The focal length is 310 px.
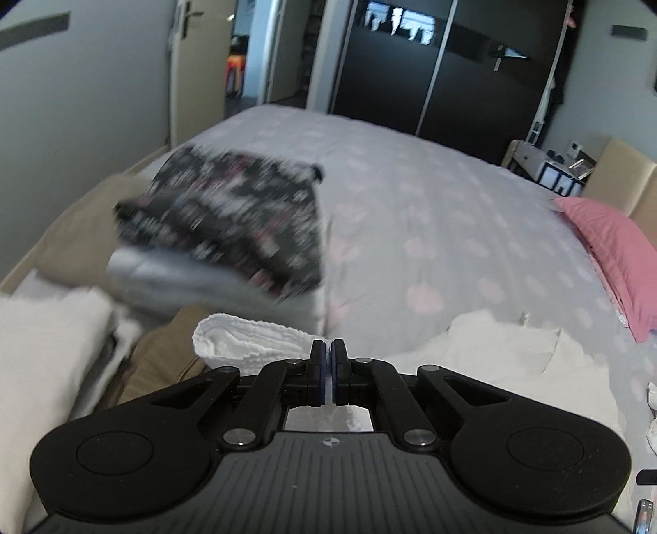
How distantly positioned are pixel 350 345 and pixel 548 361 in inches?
15.81

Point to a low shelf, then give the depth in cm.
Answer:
(550, 173), 142.5 cm

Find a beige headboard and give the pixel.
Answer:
(624, 181)

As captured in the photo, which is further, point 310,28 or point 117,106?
point 310,28

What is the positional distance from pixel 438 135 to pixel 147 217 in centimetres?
237.6

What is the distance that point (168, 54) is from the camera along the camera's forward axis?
1.294 metres

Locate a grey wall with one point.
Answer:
[82, 103]

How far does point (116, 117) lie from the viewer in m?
1.175

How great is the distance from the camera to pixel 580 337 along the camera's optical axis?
1.736 feet

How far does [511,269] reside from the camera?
0.660 metres

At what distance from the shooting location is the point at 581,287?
0.695 metres

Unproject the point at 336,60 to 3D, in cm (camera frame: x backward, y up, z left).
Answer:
(-186.8, 158.7, -6.4)

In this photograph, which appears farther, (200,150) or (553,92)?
(553,92)

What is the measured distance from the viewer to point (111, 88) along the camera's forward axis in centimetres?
103.7

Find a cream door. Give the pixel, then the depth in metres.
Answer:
[197, 70], 1.605 metres

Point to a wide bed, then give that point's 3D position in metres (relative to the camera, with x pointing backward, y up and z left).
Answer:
(431, 214), at (-0.758, 0.158, -0.271)

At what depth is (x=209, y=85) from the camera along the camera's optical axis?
6.084 ft

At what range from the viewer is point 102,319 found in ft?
0.787

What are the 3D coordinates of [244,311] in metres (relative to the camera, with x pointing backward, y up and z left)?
(-0.337, -0.042, 0.094)

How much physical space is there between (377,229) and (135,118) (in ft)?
5.201

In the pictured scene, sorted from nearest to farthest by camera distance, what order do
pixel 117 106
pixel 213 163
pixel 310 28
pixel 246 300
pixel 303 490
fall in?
1. pixel 303 490
2. pixel 246 300
3. pixel 213 163
4. pixel 117 106
5. pixel 310 28

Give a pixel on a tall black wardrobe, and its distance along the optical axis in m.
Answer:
[444, 70], 1.793 m

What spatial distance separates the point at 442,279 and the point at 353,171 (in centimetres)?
45.4
